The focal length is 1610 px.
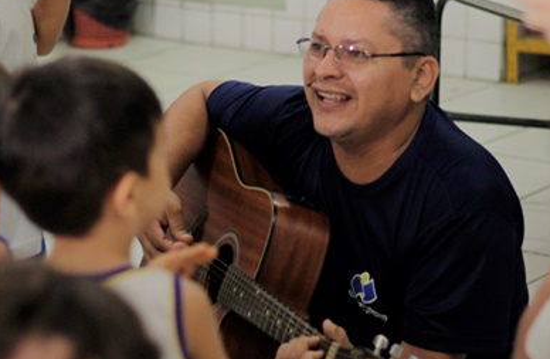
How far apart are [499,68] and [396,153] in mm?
3766

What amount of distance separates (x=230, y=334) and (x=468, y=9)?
393cm

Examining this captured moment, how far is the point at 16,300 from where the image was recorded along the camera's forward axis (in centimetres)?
151

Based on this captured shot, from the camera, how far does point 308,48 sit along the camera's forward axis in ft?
9.95

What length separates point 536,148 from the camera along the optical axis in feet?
18.5

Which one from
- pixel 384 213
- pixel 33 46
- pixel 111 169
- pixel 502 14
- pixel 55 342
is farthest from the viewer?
pixel 502 14

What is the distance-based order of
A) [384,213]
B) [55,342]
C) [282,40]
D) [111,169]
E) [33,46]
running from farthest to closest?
[282,40] → [33,46] → [384,213] → [111,169] → [55,342]

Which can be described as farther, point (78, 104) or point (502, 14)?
point (502, 14)

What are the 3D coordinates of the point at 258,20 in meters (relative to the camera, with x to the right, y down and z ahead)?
(-0.07, -0.71, 7.18)

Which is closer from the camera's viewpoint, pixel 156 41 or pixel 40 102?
pixel 40 102

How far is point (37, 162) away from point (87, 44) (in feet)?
17.5

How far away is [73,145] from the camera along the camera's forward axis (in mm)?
1922

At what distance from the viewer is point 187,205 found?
128 inches

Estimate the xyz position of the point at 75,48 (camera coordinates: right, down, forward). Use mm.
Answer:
(-895, -585, 7181)

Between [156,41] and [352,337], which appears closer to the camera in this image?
[352,337]

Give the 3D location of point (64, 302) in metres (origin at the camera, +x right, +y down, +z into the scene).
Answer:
(-0.20, 0.12, 1.51)

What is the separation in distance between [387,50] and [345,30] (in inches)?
3.4

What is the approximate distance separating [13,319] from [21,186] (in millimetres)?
473

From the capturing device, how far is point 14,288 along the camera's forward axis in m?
1.52

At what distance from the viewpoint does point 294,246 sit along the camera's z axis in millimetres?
2823

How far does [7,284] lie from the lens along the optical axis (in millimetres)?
1527

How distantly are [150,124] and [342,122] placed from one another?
92cm

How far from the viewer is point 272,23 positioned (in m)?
7.12
